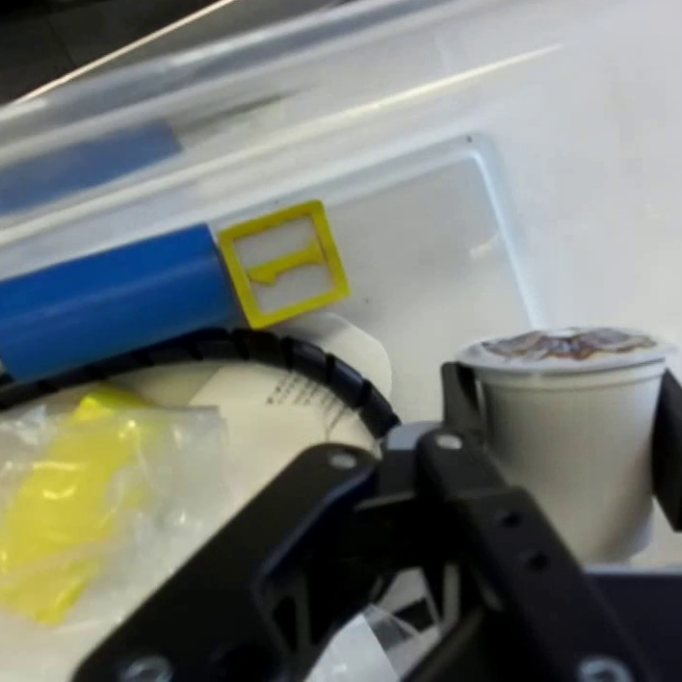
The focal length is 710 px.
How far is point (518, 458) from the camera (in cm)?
14.4
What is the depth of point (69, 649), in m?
0.225
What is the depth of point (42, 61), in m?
1.004
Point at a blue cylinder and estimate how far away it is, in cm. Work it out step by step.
Location: (125, 298)
Opposite edges: (94, 254), (122, 353)
Size in the image = √((122 - 94)² + (353 - 254)²) = 103 px
True size ≈ 2.9 cm
Depth = focal length · true size / size in the image = 710 · 2.9 / 103 = 20.0 cm
